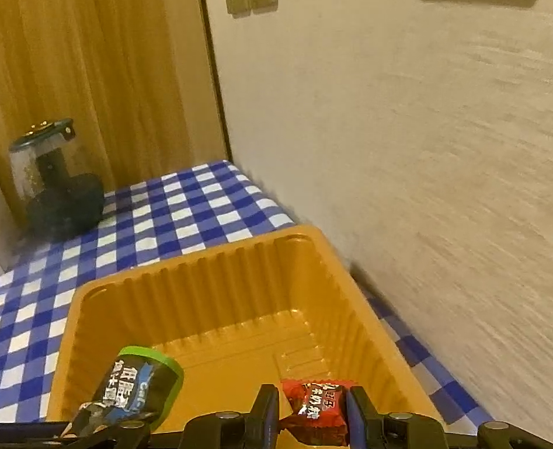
<question>Tell me how far into the scene the small red candy packet @ x=319, y=411 sits, measured from the camera. Reply in plain English.</question>
<answer>Estimated at 125 mm.</answer>
<question>Looking at this photo, what's the depth of the point at x=107, y=133? Reply in plain English.</question>
<answer>Looks like 670 mm.</answer>
<question>Checking: how far is the point at x=334, y=173 from my camera right now? Reply in plain English.</question>
<answer>It's roughly 385 mm from the lens.</answer>
<question>Estimate the camera's range to the point at x=477, y=222. Reply in plain English.</question>
<answer>Roughly 222 mm from the viewpoint.</answer>
<question>Please report how much more distance separates the camera from the point at x=222, y=116 than from the point at x=469, y=363. Reply in plain English.</question>
<answer>It's 477 mm deeper.</answer>
<question>From where this photo was taken, how far away is the point at x=341, y=198? Reply in plain English.</question>
<answer>Roughly 386 mm.</answer>
<question>I need the actual distance from the small red candy packet @ x=319, y=411 to the point at x=341, y=198, not the on-screen one. Reply in plain English.</question>
<answer>About 277 mm, straight-line.</answer>
